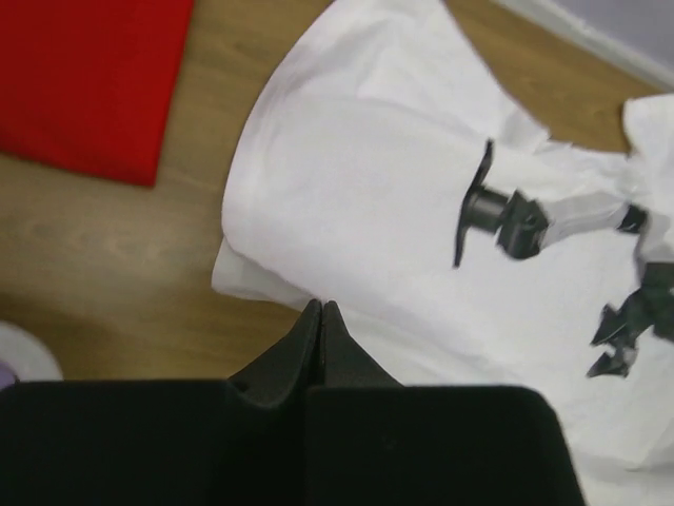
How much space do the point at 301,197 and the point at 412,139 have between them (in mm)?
123

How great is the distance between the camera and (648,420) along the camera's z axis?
1.497 feet

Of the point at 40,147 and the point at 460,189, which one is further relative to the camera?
the point at 460,189

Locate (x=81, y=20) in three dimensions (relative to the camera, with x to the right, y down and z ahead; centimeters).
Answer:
(-17.1, -15.7, 27.1)

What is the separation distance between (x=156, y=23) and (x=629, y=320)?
1.760 ft

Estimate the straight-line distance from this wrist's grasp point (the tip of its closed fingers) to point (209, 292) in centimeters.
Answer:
18.7

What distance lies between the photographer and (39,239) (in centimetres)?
27.7

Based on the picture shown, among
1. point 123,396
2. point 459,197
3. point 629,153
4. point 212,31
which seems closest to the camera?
point 123,396

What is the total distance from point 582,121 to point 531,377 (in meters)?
0.29

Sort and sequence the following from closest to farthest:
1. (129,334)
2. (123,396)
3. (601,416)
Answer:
(123,396) → (129,334) → (601,416)

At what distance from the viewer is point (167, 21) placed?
290 millimetres

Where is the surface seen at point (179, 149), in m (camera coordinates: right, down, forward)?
(-0.122, -0.083, 0.313)

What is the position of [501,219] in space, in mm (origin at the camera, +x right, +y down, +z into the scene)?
(160, -38, 407)

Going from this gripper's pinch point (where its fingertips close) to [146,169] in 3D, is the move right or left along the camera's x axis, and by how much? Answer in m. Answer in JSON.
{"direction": "left", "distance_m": 0.128}

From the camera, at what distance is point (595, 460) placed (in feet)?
1.40

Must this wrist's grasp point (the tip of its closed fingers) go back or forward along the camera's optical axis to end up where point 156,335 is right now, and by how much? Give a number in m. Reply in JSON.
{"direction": "forward", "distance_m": 0.148}

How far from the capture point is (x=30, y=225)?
27.6 centimetres

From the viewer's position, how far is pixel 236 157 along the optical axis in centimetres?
32.5

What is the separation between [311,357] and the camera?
3.72 inches

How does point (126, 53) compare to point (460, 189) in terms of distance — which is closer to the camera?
point (126, 53)

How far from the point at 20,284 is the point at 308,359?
273mm

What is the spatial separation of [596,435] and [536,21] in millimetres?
446

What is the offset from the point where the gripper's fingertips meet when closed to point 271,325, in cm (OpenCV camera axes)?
(-4.8, 3.4, 17.6)

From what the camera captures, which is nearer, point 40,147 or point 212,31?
point 40,147

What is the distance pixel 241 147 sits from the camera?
12.88 inches

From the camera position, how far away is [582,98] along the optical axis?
18.21 inches
